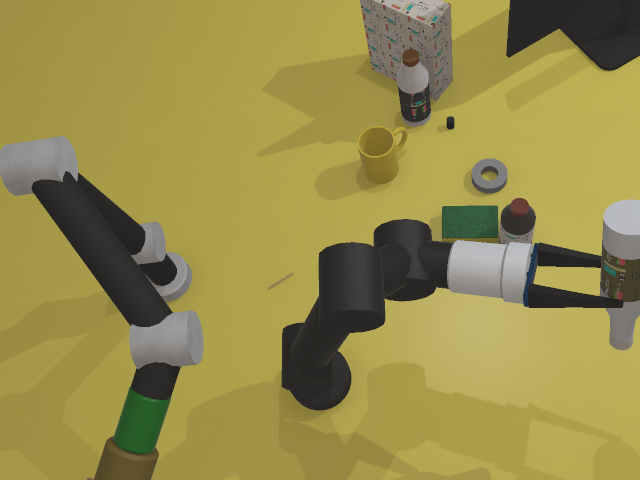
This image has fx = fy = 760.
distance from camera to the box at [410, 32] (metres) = 1.4
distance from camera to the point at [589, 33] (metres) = 1.5
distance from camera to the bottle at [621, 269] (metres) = 0.9
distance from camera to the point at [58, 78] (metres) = 1.7
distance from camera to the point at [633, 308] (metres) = 0.9
